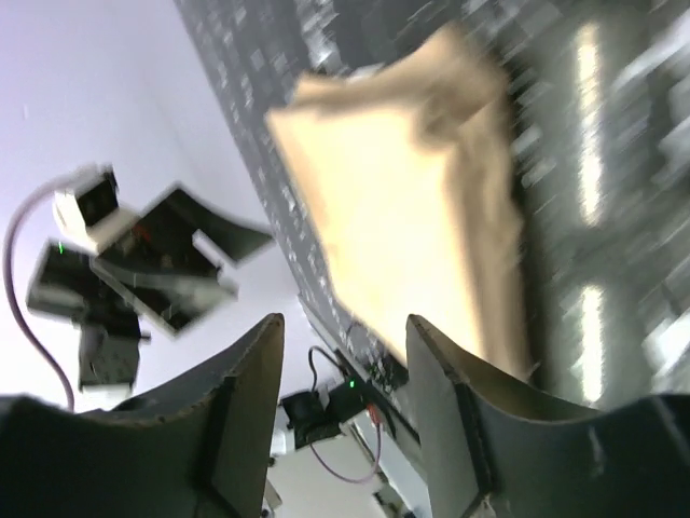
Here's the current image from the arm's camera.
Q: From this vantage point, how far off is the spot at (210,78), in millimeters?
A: 666 millimeters
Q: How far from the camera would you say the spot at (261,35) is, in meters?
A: 0.359 meters
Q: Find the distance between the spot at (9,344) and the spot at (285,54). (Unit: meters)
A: 0.755 meters
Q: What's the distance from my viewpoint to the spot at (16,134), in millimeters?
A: 645 millimeters
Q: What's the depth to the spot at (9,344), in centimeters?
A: 74.1 centimeters
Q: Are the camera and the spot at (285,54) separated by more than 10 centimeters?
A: yes
